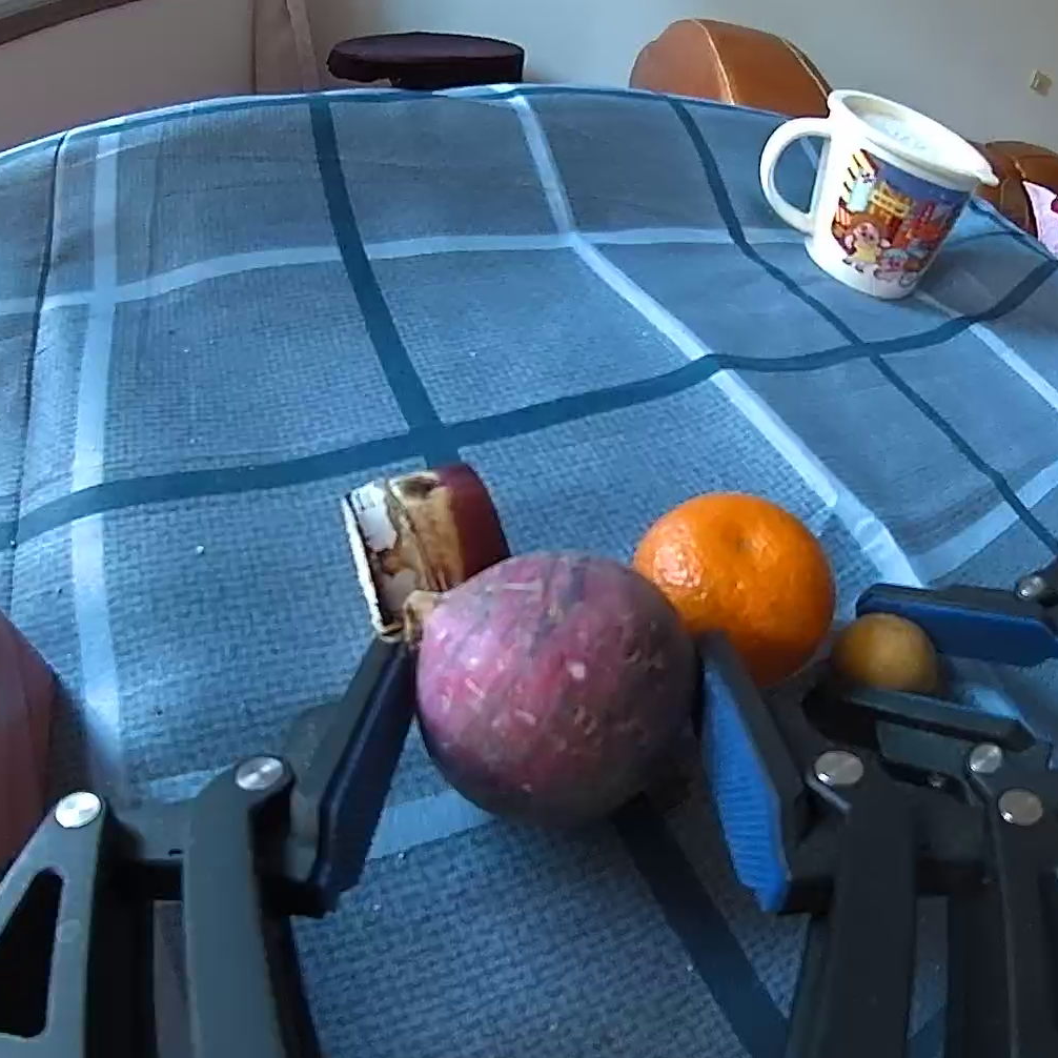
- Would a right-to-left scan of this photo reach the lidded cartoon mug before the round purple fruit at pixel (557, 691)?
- Yes.
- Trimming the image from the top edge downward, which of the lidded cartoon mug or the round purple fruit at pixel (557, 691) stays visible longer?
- The round purple fruit.
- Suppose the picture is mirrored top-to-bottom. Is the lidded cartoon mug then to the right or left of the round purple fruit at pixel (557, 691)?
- Right.
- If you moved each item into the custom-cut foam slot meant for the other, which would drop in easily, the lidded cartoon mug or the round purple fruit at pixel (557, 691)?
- The round purple fruit.
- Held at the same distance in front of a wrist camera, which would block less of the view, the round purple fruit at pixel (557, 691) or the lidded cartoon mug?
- The round purple fruit.
